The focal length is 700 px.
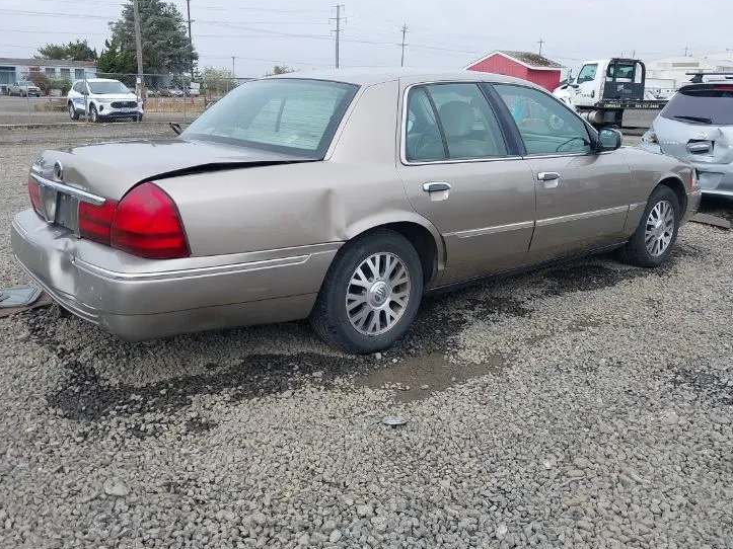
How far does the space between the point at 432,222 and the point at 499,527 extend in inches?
70.6

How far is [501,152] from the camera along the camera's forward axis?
14.1 feet

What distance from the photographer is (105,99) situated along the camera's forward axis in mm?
23602

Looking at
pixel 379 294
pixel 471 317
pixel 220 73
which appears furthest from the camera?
pixel 220 73

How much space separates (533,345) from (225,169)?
2.02m

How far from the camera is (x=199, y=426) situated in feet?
9.96

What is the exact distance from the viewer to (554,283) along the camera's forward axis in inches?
207

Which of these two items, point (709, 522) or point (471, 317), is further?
point (471, 317)

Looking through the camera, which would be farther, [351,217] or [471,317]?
[471,317]

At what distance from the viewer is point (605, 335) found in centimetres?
424

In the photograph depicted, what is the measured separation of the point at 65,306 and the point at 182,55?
6538 cm

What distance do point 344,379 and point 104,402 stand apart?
1141 millimetres

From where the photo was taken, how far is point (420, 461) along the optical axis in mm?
2863

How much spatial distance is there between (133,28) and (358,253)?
229 ft

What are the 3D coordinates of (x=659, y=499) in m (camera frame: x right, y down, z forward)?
(1.09, 0.84, 2.68)

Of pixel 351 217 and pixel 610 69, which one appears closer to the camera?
pixel 351 217

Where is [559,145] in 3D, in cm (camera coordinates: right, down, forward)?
(129, -87, 472)

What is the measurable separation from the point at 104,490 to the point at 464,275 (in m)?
2.41

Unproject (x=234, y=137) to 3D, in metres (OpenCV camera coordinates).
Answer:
(-0.75, -0.78, 3.95)

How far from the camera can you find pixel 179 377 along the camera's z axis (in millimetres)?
3467

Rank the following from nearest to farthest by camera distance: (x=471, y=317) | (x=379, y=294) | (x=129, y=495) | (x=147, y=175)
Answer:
(x=129, y=495), (x=147, y=175), (x=379, y=294), (x=471, y=317)

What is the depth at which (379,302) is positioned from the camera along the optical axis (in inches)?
147

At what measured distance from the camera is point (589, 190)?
4.79m
